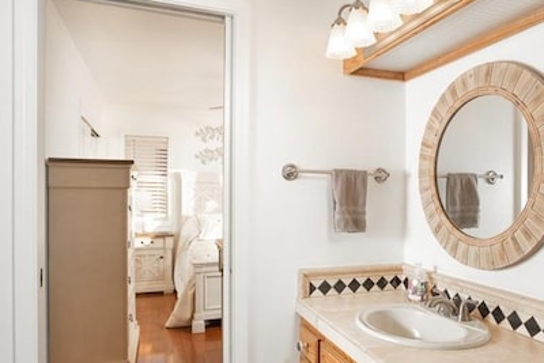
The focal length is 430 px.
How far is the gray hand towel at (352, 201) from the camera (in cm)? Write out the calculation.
Opposite edges: (349, 169), (349, 233)
Actual size ~ 30.0 cm
Size in pixels = 233 - 169 = 64 px
Depth = focal length * actual size / size in pixels = 430 * 30.0 / 64 = 201.6 cm
